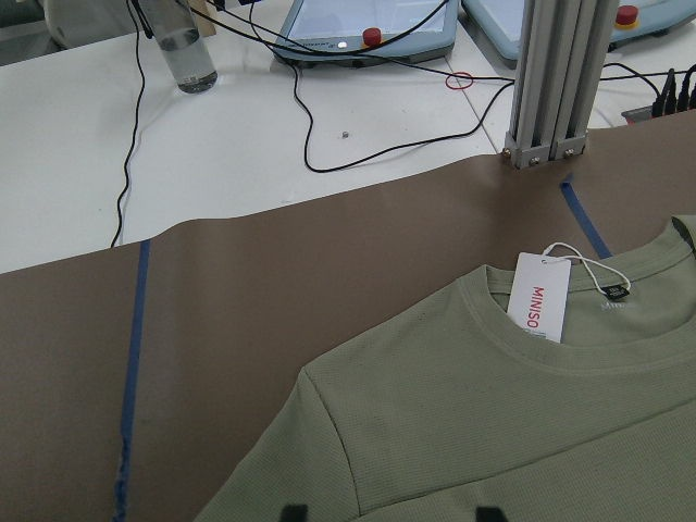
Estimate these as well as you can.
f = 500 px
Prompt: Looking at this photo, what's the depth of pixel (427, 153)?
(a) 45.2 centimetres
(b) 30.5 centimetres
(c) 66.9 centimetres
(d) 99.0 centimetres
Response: c

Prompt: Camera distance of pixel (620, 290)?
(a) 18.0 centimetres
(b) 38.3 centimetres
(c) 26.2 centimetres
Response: b

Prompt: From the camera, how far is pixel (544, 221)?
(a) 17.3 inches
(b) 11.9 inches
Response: a

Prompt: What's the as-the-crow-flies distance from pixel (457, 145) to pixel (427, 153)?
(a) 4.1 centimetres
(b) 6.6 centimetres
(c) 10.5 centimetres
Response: a

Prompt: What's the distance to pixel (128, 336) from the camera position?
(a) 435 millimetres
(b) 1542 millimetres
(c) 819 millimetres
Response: a

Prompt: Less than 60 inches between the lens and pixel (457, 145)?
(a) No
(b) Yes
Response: b

